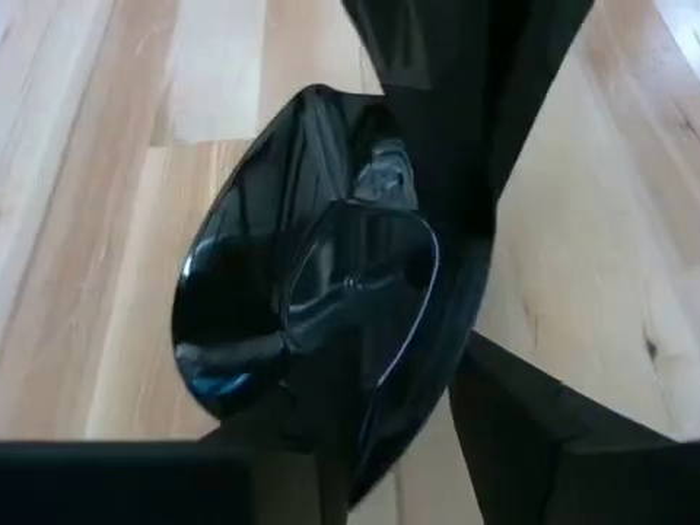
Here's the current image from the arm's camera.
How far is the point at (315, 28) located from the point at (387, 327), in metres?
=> The actual distance between the point at (315, 28) and the point at (387, 327) is close to 0.174 metres.
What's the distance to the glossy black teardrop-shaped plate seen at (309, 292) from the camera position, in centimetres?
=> The range from the camera to the glossy black teardrop-shaped plate seen at (309, 292) is 10.4 centimetres.
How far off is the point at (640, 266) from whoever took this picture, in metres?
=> The point at (640, 266) is at a depth of 0.145 metres.
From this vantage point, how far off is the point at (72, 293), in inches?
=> From where the picture was taken, the point at (72, 293) is about 6.3 inches away.
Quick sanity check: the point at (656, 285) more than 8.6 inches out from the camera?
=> no
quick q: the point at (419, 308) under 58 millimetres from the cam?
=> no
